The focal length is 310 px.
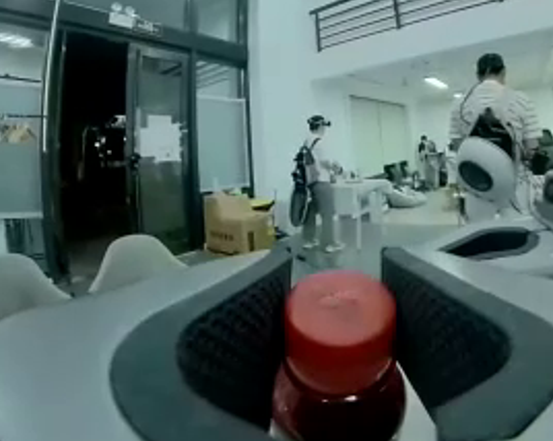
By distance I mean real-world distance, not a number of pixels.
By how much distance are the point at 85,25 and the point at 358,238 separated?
3866 millimetres

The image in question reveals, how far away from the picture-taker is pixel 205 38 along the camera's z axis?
3.65 m

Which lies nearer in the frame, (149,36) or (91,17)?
(91,17)

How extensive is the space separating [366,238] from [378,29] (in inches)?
125.68

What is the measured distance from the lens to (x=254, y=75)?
415.3 cm

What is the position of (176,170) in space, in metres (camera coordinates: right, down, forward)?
(-1.226, -0.566, 3.810)

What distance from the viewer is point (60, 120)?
279.0 cm

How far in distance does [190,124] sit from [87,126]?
48.34 inches

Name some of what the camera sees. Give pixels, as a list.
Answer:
- bottle [337,388]

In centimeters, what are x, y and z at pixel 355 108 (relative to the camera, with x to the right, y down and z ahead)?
(166.7, -232.3, 614.8)

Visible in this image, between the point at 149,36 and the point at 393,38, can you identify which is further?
the point at 393,38

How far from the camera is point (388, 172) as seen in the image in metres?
7.46

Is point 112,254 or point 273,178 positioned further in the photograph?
point 273,178

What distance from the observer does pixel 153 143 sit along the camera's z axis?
3.55 metres

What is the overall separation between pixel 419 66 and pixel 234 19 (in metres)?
3.08

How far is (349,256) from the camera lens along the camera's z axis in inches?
150.73

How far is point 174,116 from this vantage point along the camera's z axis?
11.989 ft

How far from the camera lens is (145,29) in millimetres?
3083
